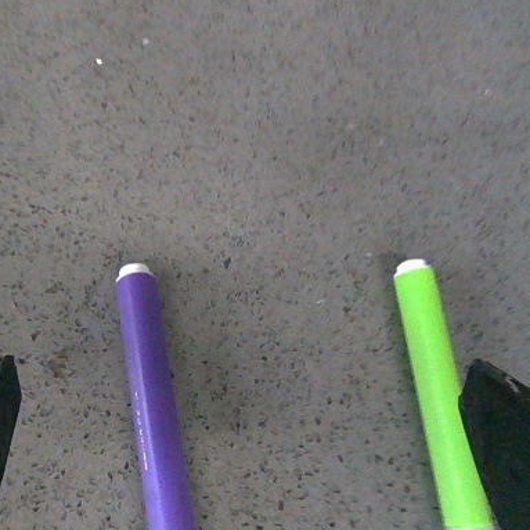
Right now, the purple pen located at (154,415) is 3.5 inches from the gripper tips.
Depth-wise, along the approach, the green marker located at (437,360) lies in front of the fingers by 3.1 inches.
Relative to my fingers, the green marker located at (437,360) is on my right.
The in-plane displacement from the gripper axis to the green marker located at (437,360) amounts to 3.3 inches right and 2.4 inches down.
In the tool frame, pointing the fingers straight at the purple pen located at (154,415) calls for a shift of 0.8 inches left and 2.6 inches down.
